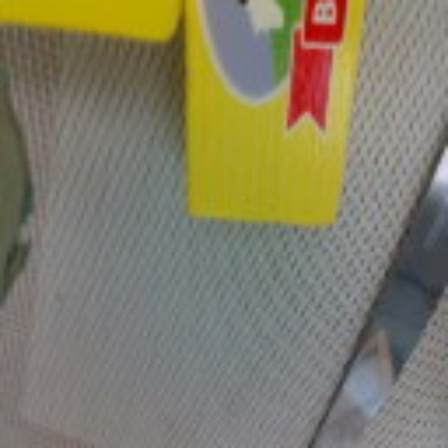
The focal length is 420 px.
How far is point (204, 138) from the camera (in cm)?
8.4
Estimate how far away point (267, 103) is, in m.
0.08
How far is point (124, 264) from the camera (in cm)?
11.3
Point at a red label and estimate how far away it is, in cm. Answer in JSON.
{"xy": [327, 22], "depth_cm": 7.9}
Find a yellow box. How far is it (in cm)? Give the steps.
Position in the image: (271, 82)
Edges: (190, 113), (348, 113)
Span in pixels = 348 - 190 = 158 px
Real span ≈ 3.1 cm
Depth = focal length · real span / span in pixels = 420 · 3.1 / 158 = 8.2 cm
